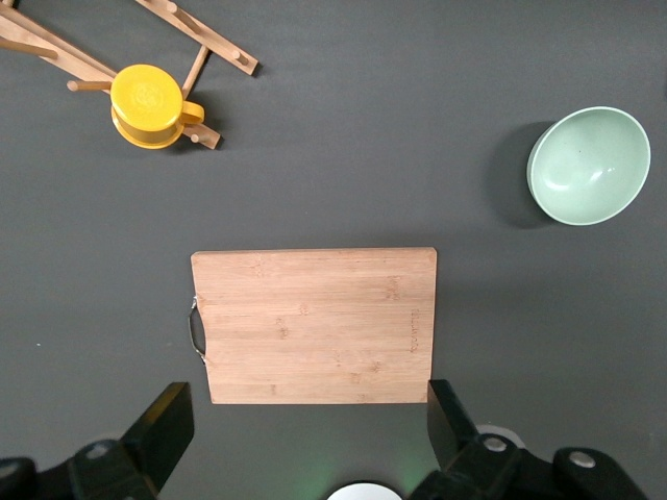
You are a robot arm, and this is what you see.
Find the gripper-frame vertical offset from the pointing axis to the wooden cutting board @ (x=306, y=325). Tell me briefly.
It's 74 mm down.
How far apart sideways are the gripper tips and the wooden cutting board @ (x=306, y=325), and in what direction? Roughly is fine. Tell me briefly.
Roughly 33 mm left.
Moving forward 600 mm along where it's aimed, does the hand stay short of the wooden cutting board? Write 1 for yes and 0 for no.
0
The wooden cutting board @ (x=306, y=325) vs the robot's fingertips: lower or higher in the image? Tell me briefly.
In the image, the wooden cutting board @ (x=306, y=325) appears higher than the robot's fingertips.
